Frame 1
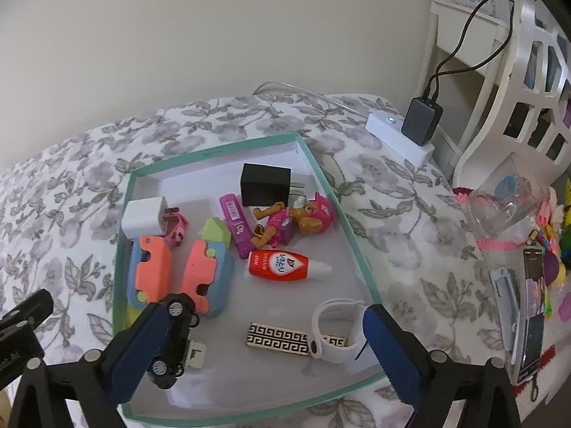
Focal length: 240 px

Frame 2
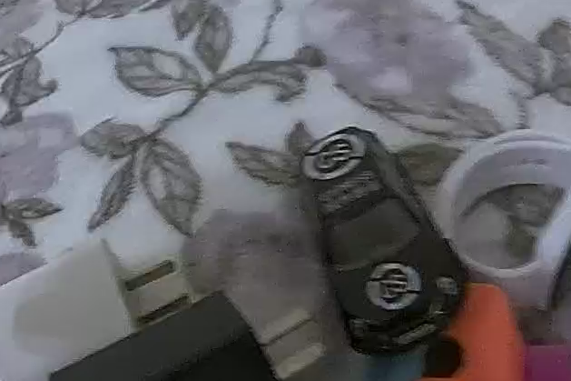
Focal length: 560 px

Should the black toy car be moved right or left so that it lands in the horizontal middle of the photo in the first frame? right
